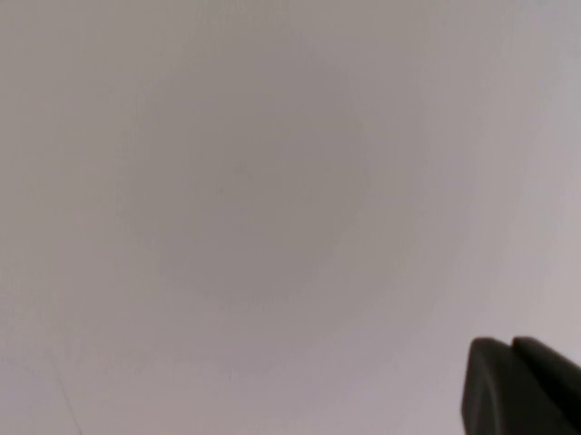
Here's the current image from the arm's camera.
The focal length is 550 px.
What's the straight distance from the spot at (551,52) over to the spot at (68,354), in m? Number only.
0.400
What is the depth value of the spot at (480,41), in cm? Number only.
37.2
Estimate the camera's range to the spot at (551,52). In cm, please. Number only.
37.3
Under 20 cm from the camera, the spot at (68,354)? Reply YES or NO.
NO
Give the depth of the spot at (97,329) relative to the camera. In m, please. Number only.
0.404
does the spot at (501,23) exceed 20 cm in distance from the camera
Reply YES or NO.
YES
